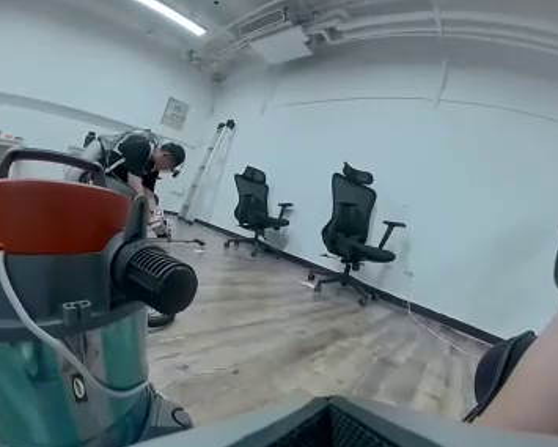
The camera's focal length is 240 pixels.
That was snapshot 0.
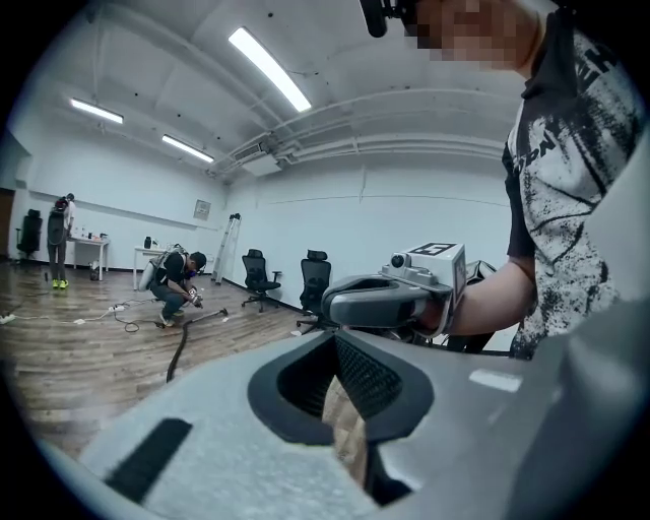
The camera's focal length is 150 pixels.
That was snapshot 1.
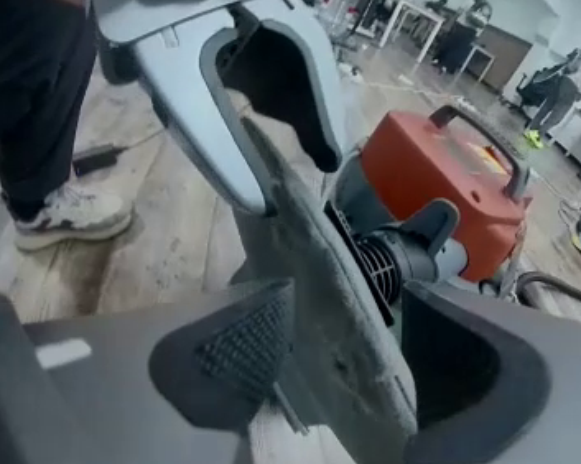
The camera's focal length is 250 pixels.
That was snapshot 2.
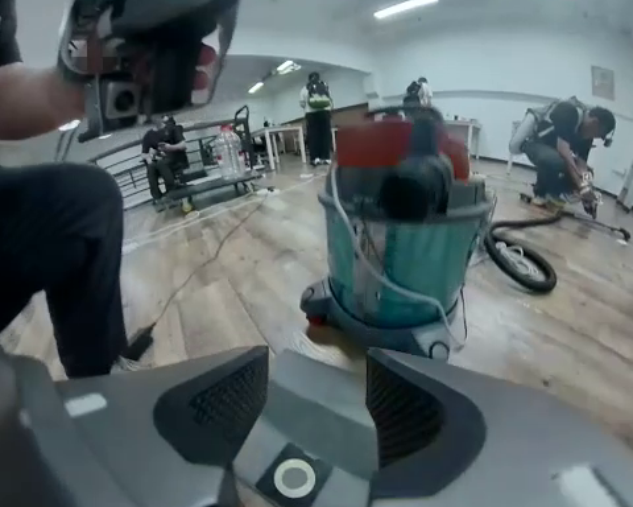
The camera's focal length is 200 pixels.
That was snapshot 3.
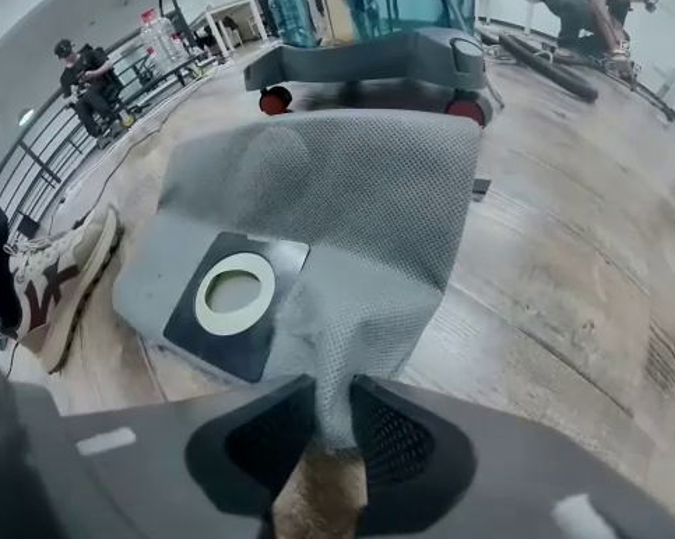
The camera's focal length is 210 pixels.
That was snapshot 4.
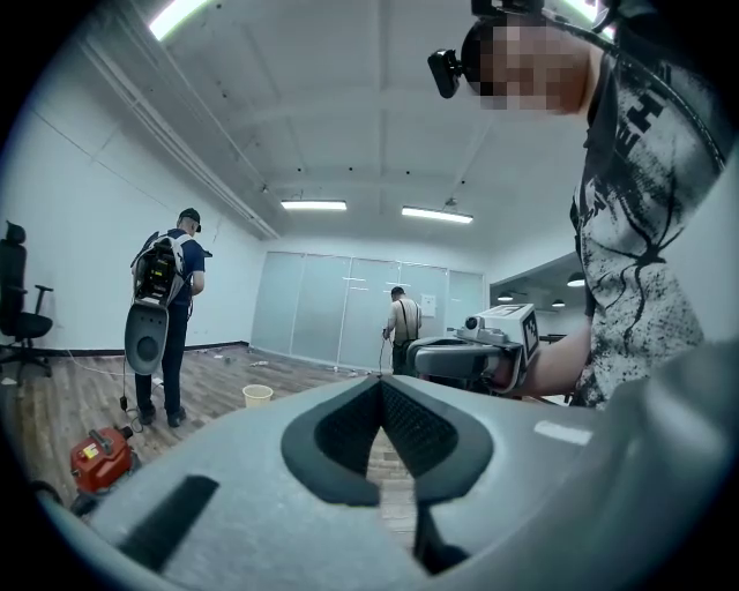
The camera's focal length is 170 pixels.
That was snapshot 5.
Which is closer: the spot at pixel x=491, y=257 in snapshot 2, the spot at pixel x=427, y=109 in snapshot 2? The spot at pixel x=491, y=257 in snapshot 2.
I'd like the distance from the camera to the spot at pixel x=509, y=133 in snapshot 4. Approx. 22 cm.
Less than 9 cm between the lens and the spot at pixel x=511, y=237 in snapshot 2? Nope.
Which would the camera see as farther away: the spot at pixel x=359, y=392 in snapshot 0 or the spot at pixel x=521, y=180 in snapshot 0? The spot at pixel x=521, y=180 in snapshot 0.
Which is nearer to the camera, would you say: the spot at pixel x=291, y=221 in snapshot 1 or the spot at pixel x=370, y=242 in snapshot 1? The spot at pixel x=370, y=242 in snapshot 1.
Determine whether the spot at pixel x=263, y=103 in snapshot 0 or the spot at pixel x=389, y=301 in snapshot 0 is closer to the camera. The spot at pixel x=389, y=301 in snapshot 0.
